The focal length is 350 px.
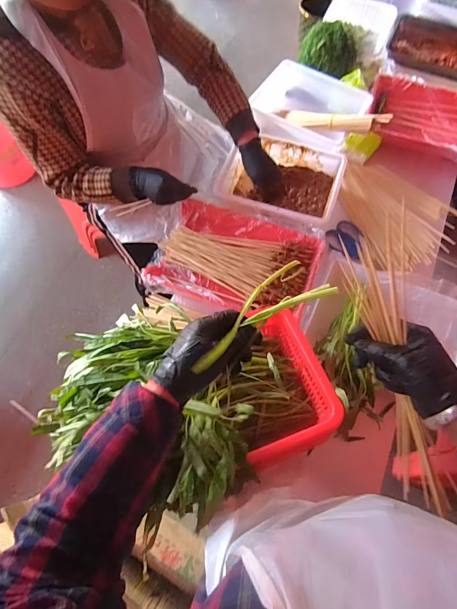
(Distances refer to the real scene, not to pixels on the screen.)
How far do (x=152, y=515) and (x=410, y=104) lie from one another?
129.8cm

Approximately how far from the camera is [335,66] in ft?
3.572

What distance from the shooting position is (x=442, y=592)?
0.188 meters

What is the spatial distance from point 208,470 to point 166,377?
23.1 centimetres

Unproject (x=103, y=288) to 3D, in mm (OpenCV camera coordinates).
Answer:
(-516, -69, 1513)

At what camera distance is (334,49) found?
3.501 feet

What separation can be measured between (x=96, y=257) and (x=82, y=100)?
823 millimetres

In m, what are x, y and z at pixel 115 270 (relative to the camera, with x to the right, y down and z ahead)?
(-0.473, -0.146, 1.529)

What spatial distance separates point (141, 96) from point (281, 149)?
38.3cm

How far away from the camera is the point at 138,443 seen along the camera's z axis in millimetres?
322

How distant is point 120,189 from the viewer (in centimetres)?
86.7

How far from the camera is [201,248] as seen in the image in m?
0.892

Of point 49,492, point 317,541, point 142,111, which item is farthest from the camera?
point 142,111

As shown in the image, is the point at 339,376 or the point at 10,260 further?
the point at 10,260

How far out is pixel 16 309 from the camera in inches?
57.82

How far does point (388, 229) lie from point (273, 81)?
61.9 centimetres

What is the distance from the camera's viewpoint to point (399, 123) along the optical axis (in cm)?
108.2

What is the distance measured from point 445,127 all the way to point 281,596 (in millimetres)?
1324

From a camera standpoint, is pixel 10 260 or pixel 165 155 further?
pixel 10 260

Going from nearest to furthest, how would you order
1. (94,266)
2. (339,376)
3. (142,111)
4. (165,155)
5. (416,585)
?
1. (416,585)
2. (339,376)
3. (142,111)
4. (165,155)
5. (94,266)

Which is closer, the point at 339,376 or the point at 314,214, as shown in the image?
the point at 339,376

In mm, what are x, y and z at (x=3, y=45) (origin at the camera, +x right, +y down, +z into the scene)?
(-418, -486, 691)

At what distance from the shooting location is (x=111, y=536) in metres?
0.306
